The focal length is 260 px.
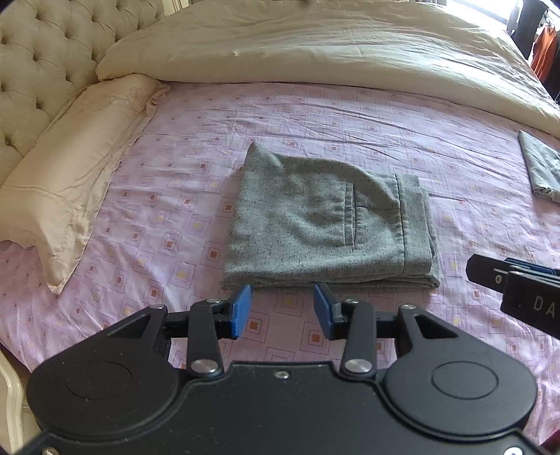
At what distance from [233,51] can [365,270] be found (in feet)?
2.23

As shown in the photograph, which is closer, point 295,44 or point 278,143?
point 278,143

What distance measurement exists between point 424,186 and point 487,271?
1.149 feet

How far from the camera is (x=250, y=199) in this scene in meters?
0.39

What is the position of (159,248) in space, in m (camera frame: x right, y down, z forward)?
(-0.203, 0.033, 0.396)

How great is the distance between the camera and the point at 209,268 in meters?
0.37

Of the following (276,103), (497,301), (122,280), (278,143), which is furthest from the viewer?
(276,103)

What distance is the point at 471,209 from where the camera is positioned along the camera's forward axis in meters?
0.39

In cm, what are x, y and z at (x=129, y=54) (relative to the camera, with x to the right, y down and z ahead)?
(-51.4, -58.6, 61.8)

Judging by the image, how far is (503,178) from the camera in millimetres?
413

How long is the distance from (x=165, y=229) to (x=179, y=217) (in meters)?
0.03

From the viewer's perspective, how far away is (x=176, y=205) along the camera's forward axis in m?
0.44

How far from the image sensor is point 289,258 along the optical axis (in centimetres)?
31.8

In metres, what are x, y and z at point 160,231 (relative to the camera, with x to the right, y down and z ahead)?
(-0.208, 0.005, 0.414)

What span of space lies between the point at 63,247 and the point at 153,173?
0.26 m

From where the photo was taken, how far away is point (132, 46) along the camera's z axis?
0.64 metres

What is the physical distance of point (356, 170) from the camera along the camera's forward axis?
37.8 centimetres

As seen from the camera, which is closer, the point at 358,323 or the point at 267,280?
the point at 358,323

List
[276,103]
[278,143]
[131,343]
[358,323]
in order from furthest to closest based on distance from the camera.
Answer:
[276,103], [278,143], [358,323], [131,343]

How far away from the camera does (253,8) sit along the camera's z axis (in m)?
0.84

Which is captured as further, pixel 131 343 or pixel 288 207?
pixel 288 207

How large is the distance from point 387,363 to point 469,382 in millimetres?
256

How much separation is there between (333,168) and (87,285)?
1.561 feet
